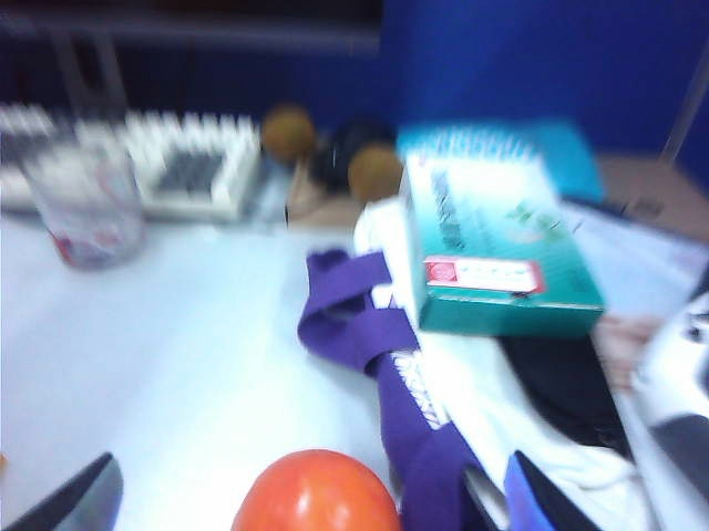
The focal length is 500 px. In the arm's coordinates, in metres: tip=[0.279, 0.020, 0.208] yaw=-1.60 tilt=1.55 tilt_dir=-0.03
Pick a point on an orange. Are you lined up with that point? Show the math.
Orange: pixel (315, 495)
Where the gripper would land if lowered straight down: below the picture
Gap right in the picture ~ -0.010 m
Gap up in the picture ~ 0.068 m
Picture right, in the arm's axes = (cos(yaw), sin(yaw)) = (cos(-1.60), sin(-1.60)) = (-0.029, -1.000)
Picture up, in the arm's axes = (-sin(yaw), cos(yaw)) = (1.000, -0.029)
Move = gap right * picture right + gap up * picture up = -0.010 * (-0.029, -1.000) + 0.068 * (1.000, -0.029) = (0.068, 0.008) m
Goal = tip + move = (0.279, 0.020) + (0.068, 0.008) = (0.347, 0.028) m
Distance to move = sqrt(0.068**2 + 0.008**2) = 0.068 m
Lined up (within 0.02 m)? 0.068 >= 0.02, so no
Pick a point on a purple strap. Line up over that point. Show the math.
Purple strap: pixel (366, 331)
Where the gripper would land if lowered straight down: below the picture
Gap right in the picture ~ 0.010 m
Gap up in the picture ~ 0.181 m
Picture right, in the arm's axes = (cos(yaw), sin(yaw)) = (cos(-1.60), sin(-1.60)) = (-0.029, -1.000)
Picture up, in the arm's axes = (-sin(yaw), cos(yaw)) = (1.000, -0.029)
Move = gap right * picture right + gap up * picture up = 0.010 * (-0.029, -1.000) + 0.181 * (1.000, -0.029) = (0.181, -0.015) m
Goal = tip + move = (0.279, 0.020) + (0.181, -0.015) = (0.460, 0.005) m
Distance to move = sqrt(0.181**2 + (-0.015)**2) = 0.182 m
Lined up before moving (within 0.02 m)? 0.182 >= 0.02, so no
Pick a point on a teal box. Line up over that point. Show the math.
Teal box: pixel (500, 254)
Where the gripper would land if lowered straight down: below the picture
Gap right in the picture ~ 0.093 m
Gap up in the picture ~ 0.211 m
Picture right, in the arm's axes = (cos(yaw), sin(yaw)) = (cos(-1.60), sin(-1.60)) = (-0.029, -1.000)
Picture up, in the arm's axes = (-sin(yaw), cos(yaw)) = (1.000, -0.029)
Move = gap right * picture right + gap up * picture up = 0.093 * (-0.029, -1.000) + 0.211 * (1.000, -0.029) = (0.208, -0.099) m
Goal = tip + move = (0.279, 0.020) + (0.208, -0.099) = (0.487, -0.079) m
Distance to move = sqrt(0.208**2 + (-0.099)**2) = 0.230 m
Lined up before moving (within 0.02 m)? 0.230 >= 0.02, so no
